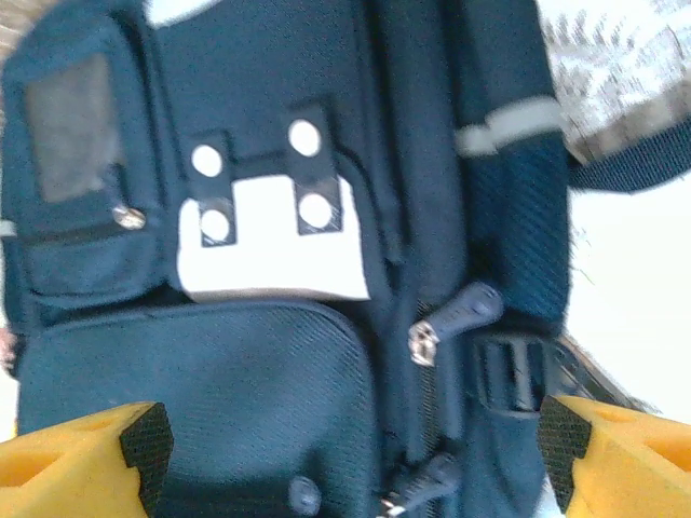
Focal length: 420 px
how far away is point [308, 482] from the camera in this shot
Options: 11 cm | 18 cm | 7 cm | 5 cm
18 cm
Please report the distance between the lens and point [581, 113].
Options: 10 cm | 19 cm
19 cm
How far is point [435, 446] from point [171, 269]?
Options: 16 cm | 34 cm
16 cm
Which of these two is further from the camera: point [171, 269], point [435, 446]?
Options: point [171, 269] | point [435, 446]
point [171, 269]
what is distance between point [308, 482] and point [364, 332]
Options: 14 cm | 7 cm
7 cm
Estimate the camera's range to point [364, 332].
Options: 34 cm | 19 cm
19 cm
